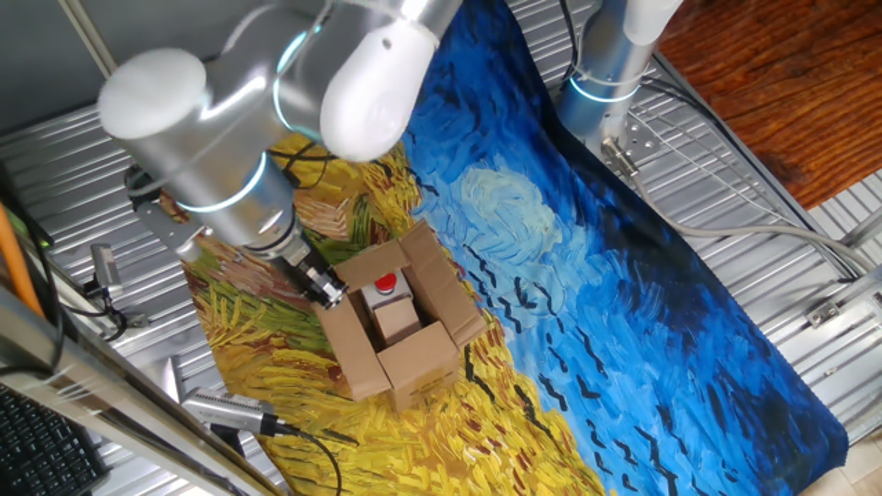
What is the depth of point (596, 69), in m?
1.028
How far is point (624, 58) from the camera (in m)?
0.992
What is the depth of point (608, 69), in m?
1.017
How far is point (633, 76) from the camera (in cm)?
103.6
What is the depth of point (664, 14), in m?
0.928
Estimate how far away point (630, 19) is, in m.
0.913
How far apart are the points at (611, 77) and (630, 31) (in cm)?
10.3
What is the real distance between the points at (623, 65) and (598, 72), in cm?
4.1
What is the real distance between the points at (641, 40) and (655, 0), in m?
0.085
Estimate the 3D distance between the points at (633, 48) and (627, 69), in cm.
4.5
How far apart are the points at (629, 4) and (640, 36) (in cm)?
7.4
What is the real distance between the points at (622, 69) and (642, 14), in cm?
12.4
